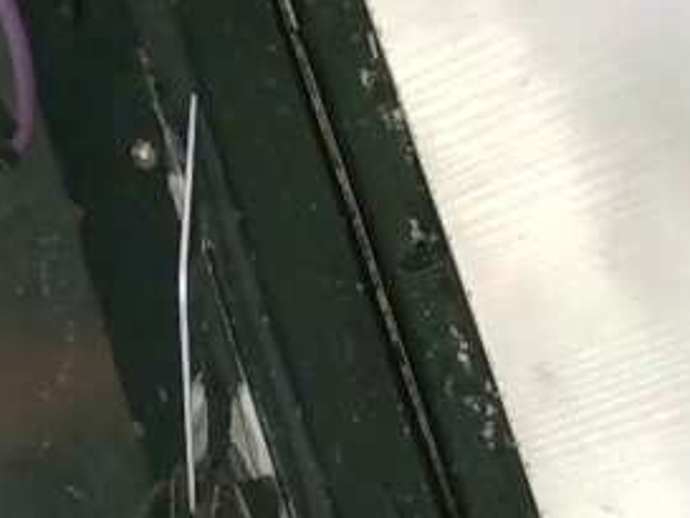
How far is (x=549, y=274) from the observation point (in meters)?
0.35

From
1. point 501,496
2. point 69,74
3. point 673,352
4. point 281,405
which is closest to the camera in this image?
point 673,352

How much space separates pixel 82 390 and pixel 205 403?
7.1 centimetres

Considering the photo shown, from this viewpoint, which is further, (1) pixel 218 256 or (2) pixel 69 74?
(2) pixel 69 74

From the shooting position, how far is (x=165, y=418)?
417 mm

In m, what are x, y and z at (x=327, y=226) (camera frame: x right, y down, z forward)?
(-0.008, -0.012, 0.389)

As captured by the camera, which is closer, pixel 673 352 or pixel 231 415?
pixel 673 352

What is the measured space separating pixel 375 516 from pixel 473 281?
0.318ft

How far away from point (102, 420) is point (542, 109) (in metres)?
0.23

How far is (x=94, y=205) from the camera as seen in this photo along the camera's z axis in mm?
437

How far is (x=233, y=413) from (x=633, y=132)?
0.18 m

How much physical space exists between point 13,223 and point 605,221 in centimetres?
26.9

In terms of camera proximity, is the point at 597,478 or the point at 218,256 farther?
the point at 218,256

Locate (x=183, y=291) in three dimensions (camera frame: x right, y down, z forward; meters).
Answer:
(-0.068, 0.014, 0.413)

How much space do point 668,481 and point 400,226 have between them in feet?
0.43

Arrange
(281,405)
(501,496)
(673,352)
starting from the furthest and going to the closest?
(281,405) → (501,496) → (673,352)

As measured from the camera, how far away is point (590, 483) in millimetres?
337

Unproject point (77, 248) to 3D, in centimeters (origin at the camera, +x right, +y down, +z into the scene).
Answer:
(-12.1, -0.5, 44.1)

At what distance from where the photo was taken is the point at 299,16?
0.40 m

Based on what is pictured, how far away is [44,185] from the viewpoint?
0.45 m

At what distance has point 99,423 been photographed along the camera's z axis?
1.422ft

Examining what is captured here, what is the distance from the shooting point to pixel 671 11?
0.33 meters

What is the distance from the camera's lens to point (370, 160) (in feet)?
1.26
